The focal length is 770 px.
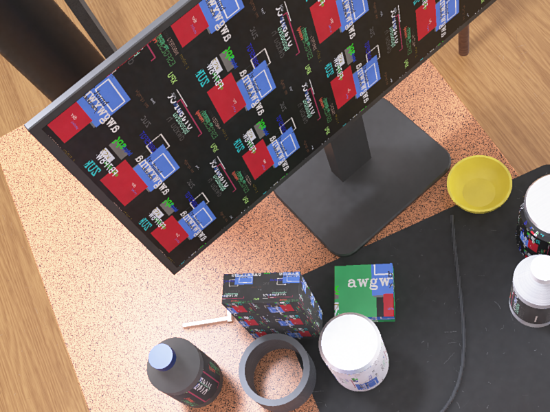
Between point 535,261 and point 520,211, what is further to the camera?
point 520,211

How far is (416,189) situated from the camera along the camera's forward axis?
1.065 metres

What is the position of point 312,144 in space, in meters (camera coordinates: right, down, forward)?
(0.046, -0.076, 0.943)

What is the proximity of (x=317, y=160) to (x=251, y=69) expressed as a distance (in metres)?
0.374

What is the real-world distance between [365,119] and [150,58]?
0.529 metres

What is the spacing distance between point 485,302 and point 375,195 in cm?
20.9

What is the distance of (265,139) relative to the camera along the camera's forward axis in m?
0.866

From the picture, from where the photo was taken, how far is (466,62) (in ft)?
6.788

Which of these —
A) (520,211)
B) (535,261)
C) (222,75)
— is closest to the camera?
(222,75)

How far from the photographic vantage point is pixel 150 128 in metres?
0.722

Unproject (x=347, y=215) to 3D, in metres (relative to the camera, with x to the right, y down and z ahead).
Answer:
(0.101, 0.014, 1.072)

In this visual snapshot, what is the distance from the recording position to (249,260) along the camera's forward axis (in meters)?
1.088

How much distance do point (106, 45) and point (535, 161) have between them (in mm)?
1191

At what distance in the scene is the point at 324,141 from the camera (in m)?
0.956

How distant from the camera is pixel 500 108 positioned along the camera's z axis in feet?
6.527

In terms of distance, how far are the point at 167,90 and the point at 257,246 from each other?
0.433 metres

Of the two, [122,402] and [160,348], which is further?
[122,402]

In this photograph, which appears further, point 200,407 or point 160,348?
point 200,407

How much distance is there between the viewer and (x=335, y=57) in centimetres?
84.5

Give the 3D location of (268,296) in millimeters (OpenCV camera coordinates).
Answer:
(-8, 105, 881)

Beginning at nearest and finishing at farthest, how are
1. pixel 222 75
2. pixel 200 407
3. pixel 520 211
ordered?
1. pixel 222 75
2. pixel 520 211
3. pixel 200 407

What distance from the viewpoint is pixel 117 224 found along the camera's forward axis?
45.73 inches

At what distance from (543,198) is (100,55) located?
1.823ft
